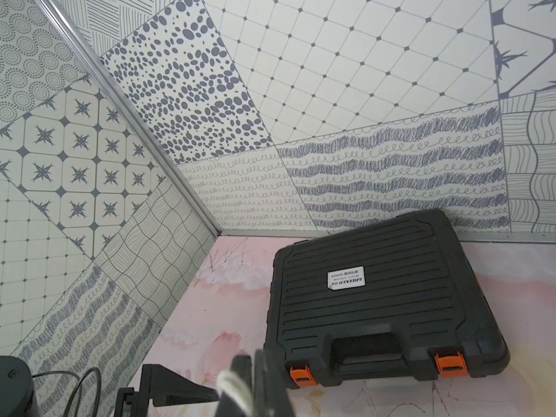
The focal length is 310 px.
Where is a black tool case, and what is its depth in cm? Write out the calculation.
Pixel: (401, 319)
Edge pixels: (270, 304), (481, 291)
Span in the image = √((481 − 270)² + (304 − 291)²) = 211 px
True span ≈ 35.7 cm
Depth = focal length × true span / span in the image = 310 × 35.7 / 211 = 52.5 cm
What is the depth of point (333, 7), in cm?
48.8
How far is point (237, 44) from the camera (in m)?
0.60
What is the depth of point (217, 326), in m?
0.78
